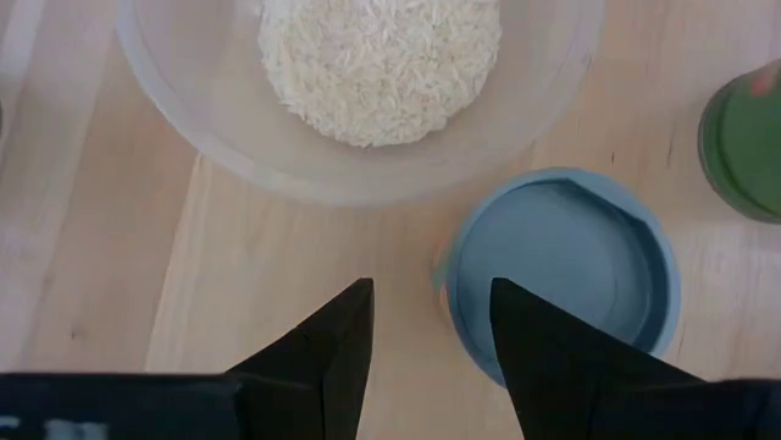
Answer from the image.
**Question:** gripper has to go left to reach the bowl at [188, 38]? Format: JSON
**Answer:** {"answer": true}

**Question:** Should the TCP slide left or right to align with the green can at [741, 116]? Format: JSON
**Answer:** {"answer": "right"}

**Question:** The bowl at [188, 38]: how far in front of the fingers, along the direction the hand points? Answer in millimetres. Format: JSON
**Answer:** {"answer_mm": 53}

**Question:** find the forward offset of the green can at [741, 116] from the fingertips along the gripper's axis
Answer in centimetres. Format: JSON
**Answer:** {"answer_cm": 6.0}

